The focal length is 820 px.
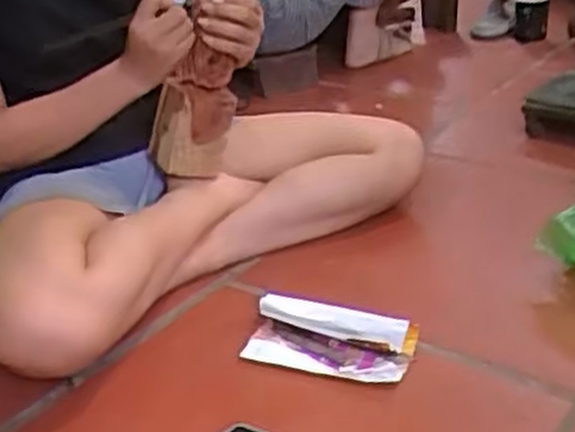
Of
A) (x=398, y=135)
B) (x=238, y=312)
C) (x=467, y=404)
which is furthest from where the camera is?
(x=398, y=135)

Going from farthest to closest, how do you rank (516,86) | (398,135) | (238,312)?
1. (516,86)
2. (398,135)
3. (238,312)

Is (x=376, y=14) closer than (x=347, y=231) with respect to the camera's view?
No

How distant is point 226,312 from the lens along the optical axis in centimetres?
103.3

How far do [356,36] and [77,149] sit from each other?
87.3 centimetres

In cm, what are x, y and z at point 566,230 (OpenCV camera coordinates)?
(33.1, 1.7, 96.1)

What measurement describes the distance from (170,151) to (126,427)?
394 mm

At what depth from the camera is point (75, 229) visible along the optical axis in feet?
3.020

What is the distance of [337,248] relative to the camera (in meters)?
1.152

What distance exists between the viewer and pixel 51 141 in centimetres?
108.3

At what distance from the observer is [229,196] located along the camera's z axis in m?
1.126

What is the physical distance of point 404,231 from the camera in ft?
3.814

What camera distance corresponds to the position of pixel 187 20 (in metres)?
0.985

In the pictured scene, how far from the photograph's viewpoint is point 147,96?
107.3 cm

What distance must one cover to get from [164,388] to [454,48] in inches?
46.41

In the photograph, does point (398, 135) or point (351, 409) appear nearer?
point (351, 409)

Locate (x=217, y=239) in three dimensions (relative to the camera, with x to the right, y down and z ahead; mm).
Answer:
(-94, 32, 1100)

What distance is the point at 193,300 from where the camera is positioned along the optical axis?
107.5 centimetres

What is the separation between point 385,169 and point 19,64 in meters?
0.502

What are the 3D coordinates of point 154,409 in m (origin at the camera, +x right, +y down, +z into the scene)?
(-0.144, 0.210, 0.877)

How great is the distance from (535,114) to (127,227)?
2.323 feet

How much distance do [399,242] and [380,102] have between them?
627 mm

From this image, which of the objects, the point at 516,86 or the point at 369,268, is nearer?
the point at 369,268
